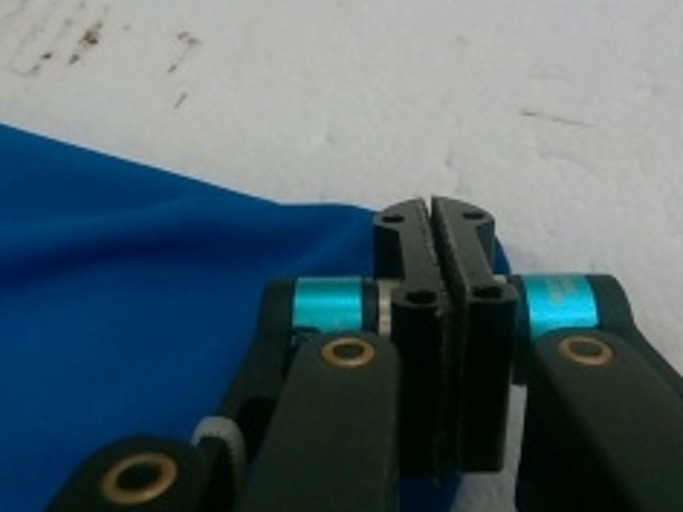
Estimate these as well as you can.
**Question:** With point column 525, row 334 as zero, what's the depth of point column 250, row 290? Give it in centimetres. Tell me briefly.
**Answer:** About 3.3 centimetres further away.

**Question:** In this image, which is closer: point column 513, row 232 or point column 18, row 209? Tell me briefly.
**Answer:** It looks like point column 513, row 232 is nearer.

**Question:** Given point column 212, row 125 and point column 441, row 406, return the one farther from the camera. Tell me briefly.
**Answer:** That would be point column 212, row 125.

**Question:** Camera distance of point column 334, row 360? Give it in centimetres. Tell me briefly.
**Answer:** Approximately 7.1 centimetres.

